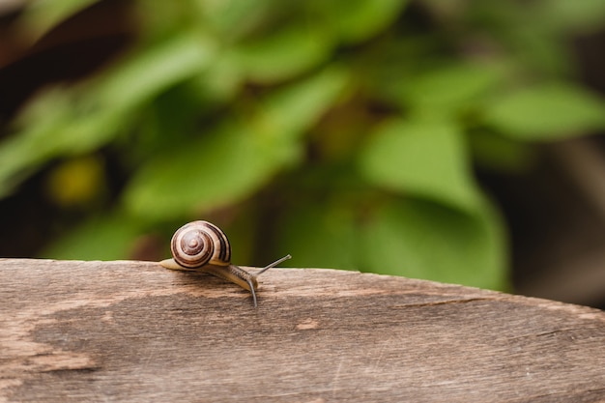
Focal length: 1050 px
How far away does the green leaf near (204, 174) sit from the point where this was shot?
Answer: The camera is 47.5cm from the green leaf near (204, 174).
